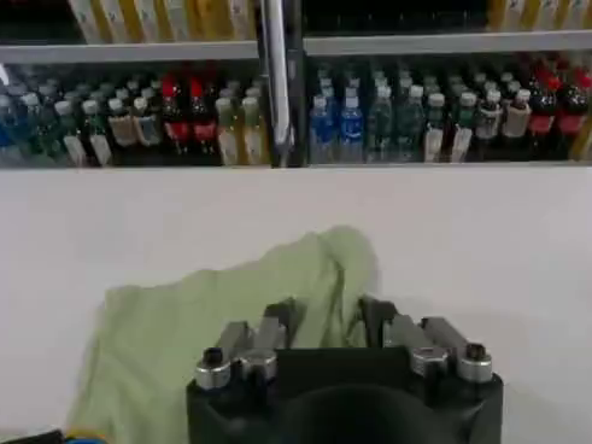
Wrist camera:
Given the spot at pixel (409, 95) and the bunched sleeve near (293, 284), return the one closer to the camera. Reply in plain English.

From the camera's viewpoint, the closer of the spot at pixel (409, 95) and the bunched sleeve near (293, 284) is the bunched sleeve near (293, 284).

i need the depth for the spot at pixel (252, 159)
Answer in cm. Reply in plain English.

In camera coordinates, the spot at pixel (252, 159) has a depth of 114.0cm.

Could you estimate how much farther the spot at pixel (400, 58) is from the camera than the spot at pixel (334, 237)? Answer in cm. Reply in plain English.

Relative to the spot at pixel (334, 237), the spot at pixel (400, 58) is further back by 88.2cm.

